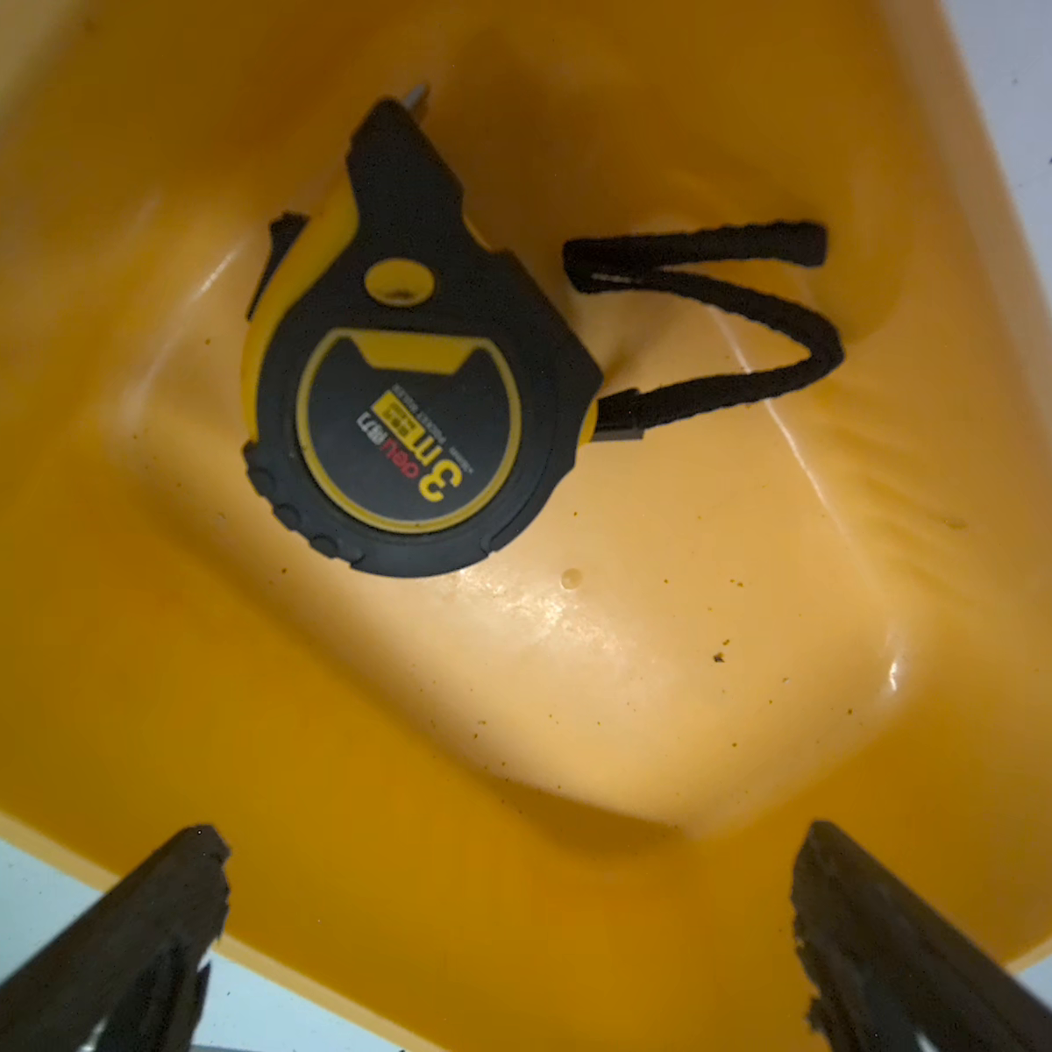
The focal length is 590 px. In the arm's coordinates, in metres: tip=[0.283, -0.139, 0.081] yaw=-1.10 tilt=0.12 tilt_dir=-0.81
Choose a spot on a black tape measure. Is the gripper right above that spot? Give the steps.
Black tape measure: pixel (423, 378)
Where the gripper would land: (480, 592)
Gap right in the picture ≈ -0.010 m
Gap up in the picture ≈ 0.064 m
Picture right, in the arm's axes = (cos(yaw), sin(yaw)) = (cos(-1.10), sin(-1.10)) = (0.454, -0.891)
Picture up, in the arm's axes = (-sin(yaw), cos(yaw)) = (0.891, 0.454)
Move = gap right × picture right + gap up × picture up = -0.010 × (0.454, -0.891) + 0.064 × (0.891, 0.454) = (0.052, 0.038) m
New position = tip + move = (0.283, -0.139) + (0.052, 0.038) = (0.335, -0.101) m
Length of the move = √(0.052² + 0.038²) = 0.064 m
Lined up (within 0.02 m)? 0.064 ≥ 0.02, so no
